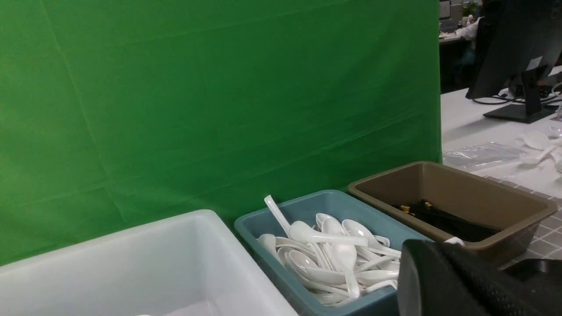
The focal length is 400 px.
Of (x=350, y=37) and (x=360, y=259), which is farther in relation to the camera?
(x=350, y=37)

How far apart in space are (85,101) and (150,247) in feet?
0.757

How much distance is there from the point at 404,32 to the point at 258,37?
1.047 ft

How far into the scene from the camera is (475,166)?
107.3cm

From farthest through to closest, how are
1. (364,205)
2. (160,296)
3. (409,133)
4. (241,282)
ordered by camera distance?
(409,133)
(364,205)
(160,296)
(241,282)

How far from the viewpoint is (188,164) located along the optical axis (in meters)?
0.653

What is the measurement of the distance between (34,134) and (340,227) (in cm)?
47.8

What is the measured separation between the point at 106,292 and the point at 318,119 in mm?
456

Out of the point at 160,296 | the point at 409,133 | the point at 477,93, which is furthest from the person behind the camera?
the point at 477,93

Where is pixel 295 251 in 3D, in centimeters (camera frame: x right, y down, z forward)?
(2.1, 14.3, 64.3)

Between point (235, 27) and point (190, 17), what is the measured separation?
7.2cm

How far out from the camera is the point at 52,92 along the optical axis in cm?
54.1

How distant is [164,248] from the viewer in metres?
0.605

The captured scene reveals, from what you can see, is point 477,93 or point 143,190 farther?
point 477,93

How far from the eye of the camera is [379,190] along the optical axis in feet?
2.762

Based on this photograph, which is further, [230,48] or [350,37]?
[350,37]

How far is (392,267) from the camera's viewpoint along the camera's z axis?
2.031 ft

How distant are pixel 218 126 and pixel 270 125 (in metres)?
0.097

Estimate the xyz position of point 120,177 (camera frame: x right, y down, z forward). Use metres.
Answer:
(-0.248, 0.021, 0.608)

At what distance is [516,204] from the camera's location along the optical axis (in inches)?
28.50

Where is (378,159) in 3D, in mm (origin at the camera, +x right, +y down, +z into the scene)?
(208, -7, 857)

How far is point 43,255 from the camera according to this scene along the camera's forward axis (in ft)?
1.811

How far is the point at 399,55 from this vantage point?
0.804 metres
